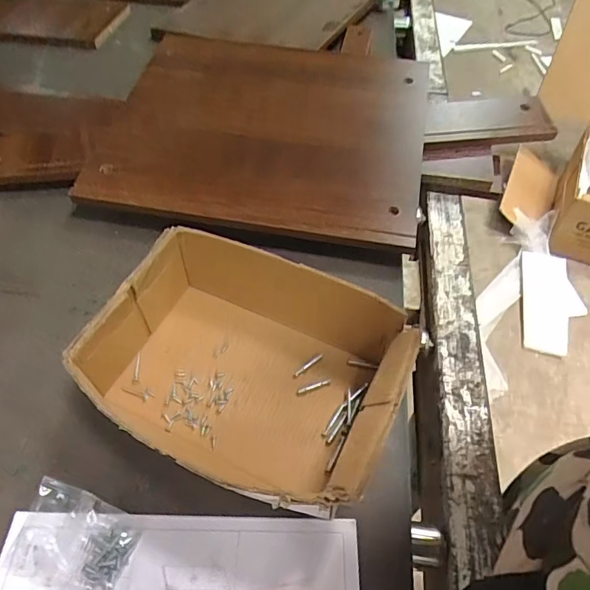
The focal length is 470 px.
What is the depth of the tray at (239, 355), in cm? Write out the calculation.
Edge pixels: (88, 322), (386, 437)
True size: about 28.4 cm
Size in the image = sqrt((386 - 88)^2 + (437 - 322)^2) = 319 px
Depth = focal length * true size / size in the image = 470 * 28.4 / 319 = 41.8 cm
